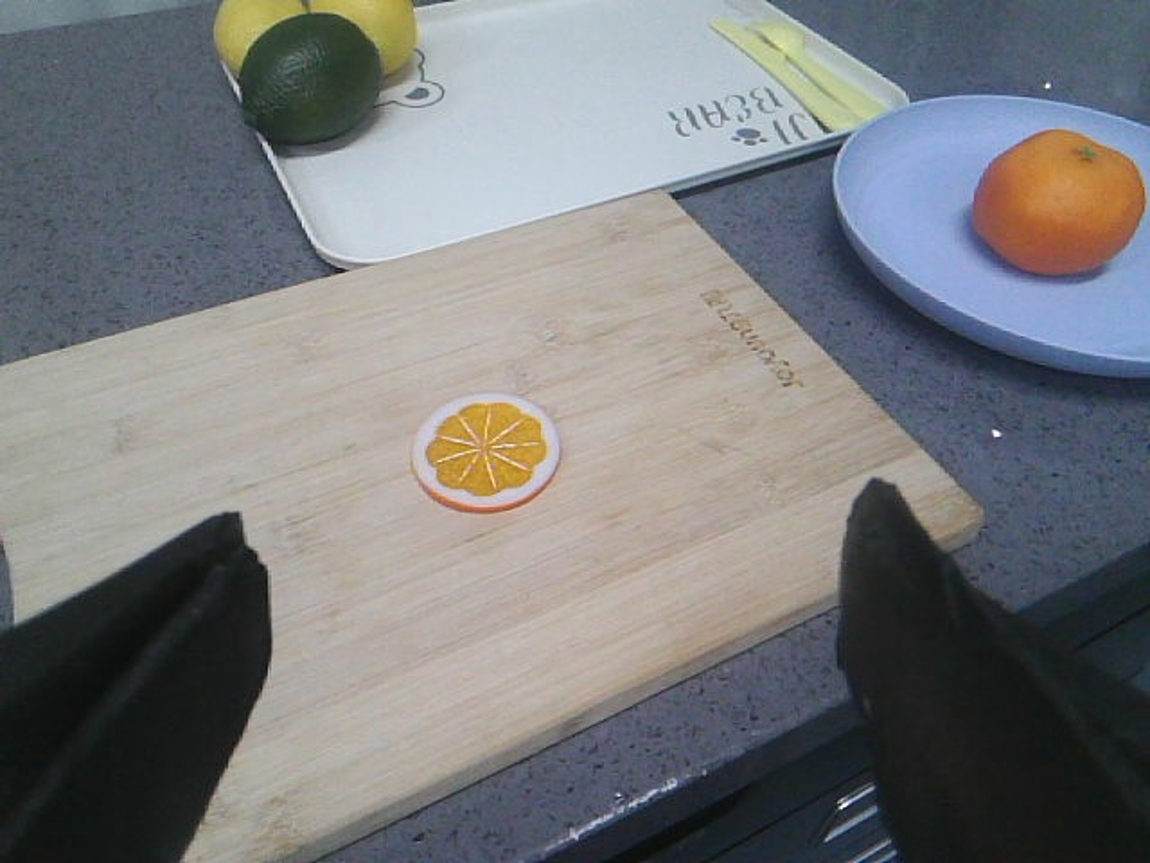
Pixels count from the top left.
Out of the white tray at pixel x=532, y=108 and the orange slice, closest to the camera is the orange slice.
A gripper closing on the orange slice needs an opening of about 5.7 centimetres.
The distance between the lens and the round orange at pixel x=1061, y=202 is 41.2 centimetres.
